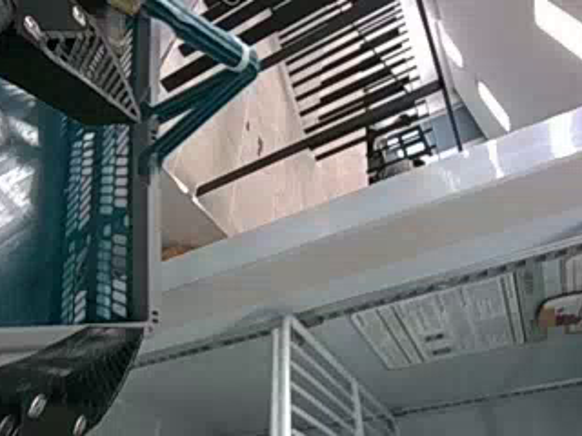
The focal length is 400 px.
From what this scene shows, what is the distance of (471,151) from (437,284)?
0.112 metres

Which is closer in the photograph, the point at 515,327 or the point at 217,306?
the point at 217,306

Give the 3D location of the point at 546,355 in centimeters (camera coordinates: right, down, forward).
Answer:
(27.2, 14.6, 42.2)

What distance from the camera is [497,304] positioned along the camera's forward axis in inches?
13.79

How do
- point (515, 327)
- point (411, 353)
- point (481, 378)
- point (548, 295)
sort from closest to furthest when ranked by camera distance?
point (548, 295), point (515, 327), point (411, 353), point (481, 378)

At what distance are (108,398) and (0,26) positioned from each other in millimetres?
124

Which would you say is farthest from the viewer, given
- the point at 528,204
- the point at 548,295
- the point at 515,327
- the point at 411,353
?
the point at 411,353

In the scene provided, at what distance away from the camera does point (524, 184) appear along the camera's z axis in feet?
0.833

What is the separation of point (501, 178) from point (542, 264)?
0.104m

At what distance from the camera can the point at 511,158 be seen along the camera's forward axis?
0.850ft

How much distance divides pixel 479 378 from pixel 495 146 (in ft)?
1.030

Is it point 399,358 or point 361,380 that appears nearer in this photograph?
point 399,358

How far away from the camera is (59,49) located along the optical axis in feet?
0.416

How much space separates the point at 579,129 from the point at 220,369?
1.288 ft

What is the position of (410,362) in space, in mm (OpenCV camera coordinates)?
(129, 158, 432)

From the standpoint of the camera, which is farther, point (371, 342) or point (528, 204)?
point (371, 342)

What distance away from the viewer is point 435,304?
0.350 m

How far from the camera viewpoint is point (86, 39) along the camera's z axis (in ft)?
0.456

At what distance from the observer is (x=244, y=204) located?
1665 mm

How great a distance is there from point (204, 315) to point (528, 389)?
1.329 feet

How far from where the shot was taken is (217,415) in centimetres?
54.5

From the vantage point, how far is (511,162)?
0.257m

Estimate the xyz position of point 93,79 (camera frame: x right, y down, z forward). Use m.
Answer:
(-0.073, -0.052, 0.144)
